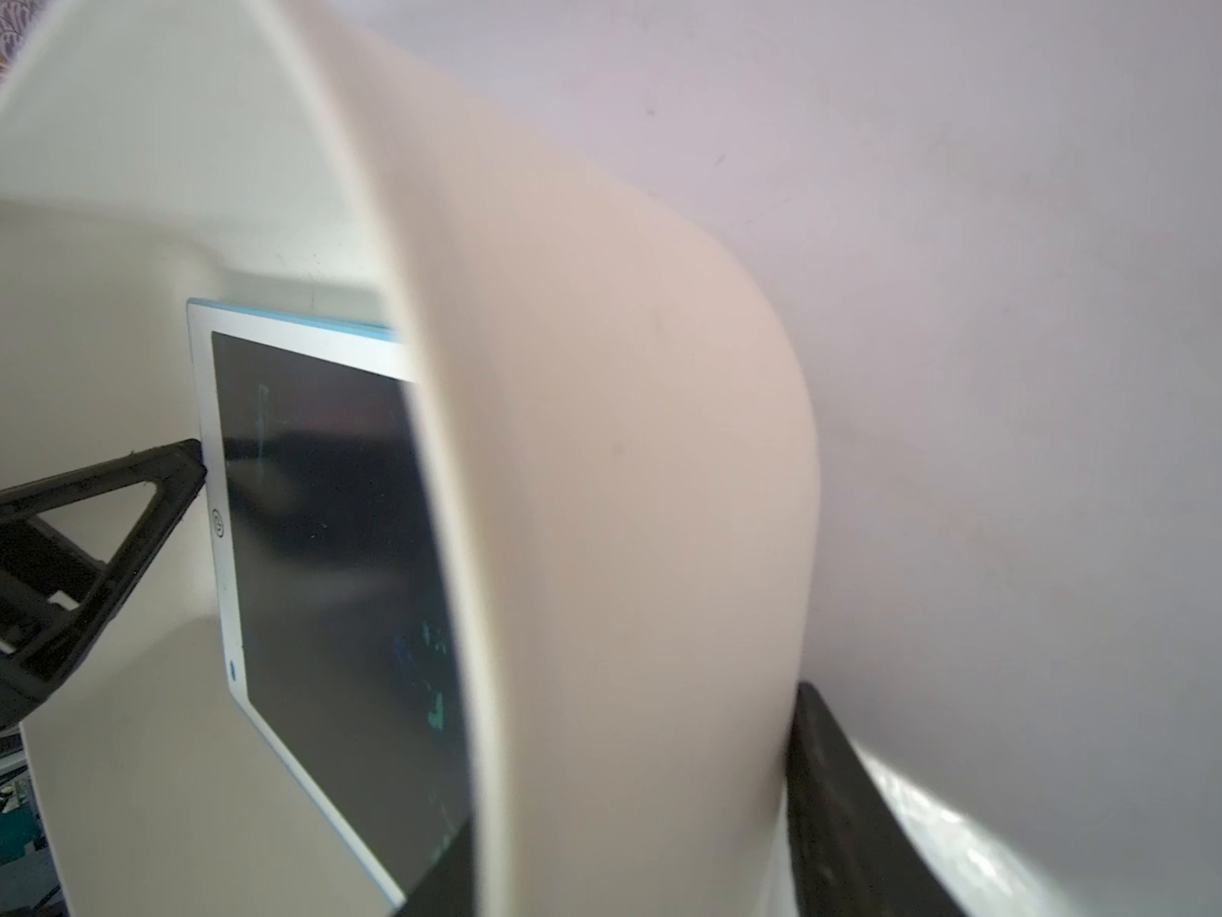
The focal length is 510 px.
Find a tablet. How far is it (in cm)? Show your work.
Pixel: (329, 575)
Edges: (297, 316), (367, 870)
Size in pixels = √((367 - 297)² + (870 - 316)²) = 558 px
True size ≈ 18.9 cm
Distance from the camera = focal length · true size / size in pixels = 510 · 18.9 / 558 = 17.3 cm
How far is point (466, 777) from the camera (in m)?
0.150
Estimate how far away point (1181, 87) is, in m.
0.060
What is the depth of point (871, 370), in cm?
8.4
